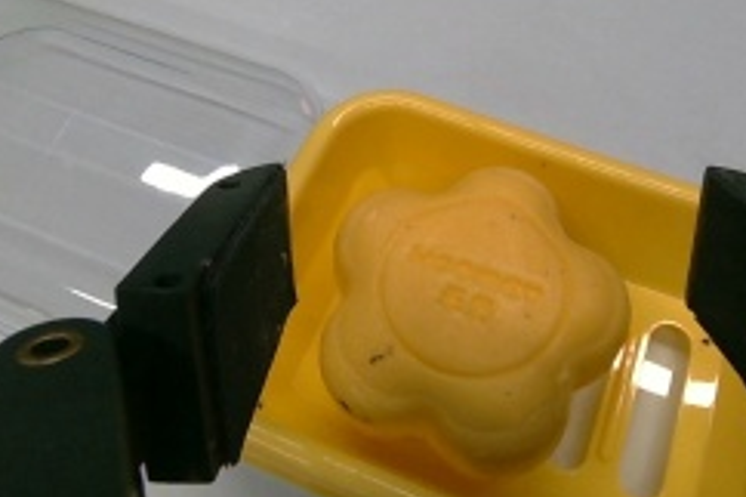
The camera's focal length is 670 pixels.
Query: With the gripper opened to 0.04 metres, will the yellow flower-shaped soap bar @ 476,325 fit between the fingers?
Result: No
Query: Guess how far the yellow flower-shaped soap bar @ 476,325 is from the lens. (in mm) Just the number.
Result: 128
